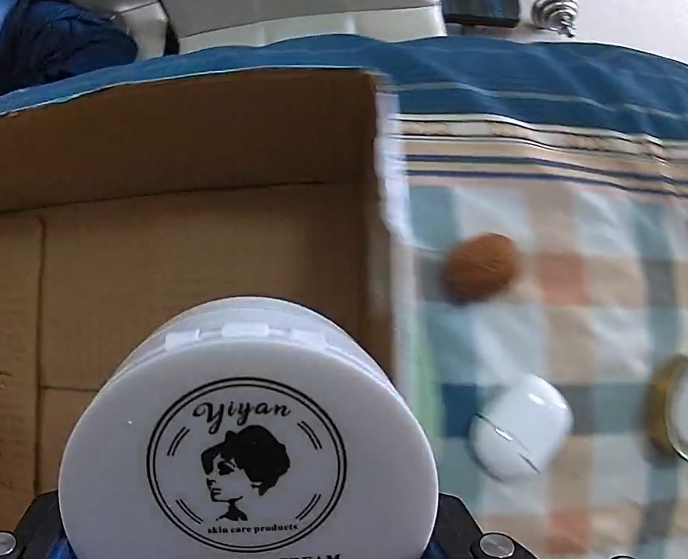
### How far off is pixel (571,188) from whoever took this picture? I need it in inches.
10.4

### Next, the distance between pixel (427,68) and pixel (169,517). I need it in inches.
11.0

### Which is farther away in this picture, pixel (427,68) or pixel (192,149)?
pixel (427,68)

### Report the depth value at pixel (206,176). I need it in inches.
9.7

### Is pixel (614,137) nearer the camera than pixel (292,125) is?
No.

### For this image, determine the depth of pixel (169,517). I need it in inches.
2.9

